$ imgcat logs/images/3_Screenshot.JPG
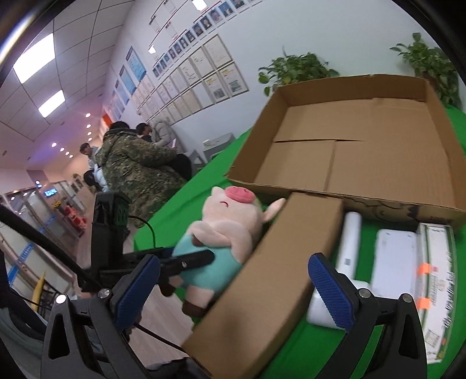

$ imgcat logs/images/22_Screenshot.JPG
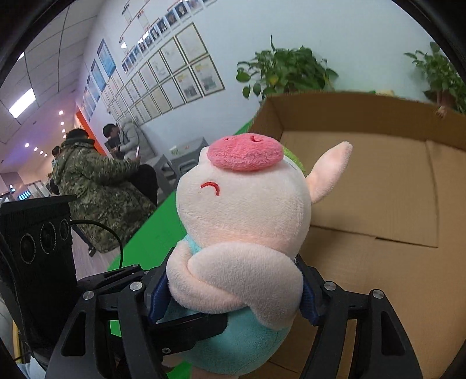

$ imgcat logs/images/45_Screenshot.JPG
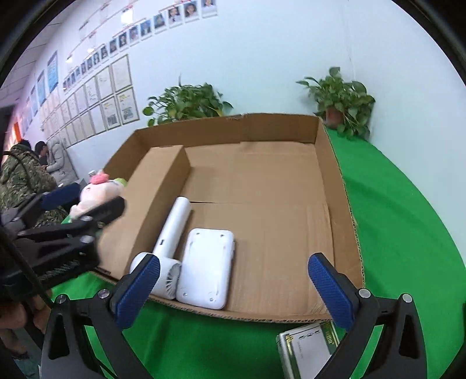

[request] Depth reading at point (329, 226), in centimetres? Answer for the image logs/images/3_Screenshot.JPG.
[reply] 20.9
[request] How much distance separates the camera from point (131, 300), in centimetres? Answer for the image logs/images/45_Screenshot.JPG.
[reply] 6.5
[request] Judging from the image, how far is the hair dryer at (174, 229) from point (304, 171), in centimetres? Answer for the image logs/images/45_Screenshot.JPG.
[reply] 23.5
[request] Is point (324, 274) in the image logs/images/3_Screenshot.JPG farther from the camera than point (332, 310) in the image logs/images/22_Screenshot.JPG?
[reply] Yes.
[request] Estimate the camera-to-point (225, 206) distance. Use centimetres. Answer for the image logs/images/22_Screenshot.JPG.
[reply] 8.4
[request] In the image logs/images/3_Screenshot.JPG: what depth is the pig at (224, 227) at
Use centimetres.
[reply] 24.0
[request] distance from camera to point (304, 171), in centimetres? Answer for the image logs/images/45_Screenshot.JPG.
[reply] 29.5
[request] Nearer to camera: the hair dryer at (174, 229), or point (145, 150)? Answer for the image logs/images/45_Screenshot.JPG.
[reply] hair dryer at (174, 229)
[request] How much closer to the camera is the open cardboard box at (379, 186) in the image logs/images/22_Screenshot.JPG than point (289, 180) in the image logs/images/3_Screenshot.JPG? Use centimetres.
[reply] 16.9
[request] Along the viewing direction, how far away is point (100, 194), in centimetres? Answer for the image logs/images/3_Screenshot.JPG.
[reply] 18.6
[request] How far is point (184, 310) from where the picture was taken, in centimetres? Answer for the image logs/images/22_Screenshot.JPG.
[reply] 7.8
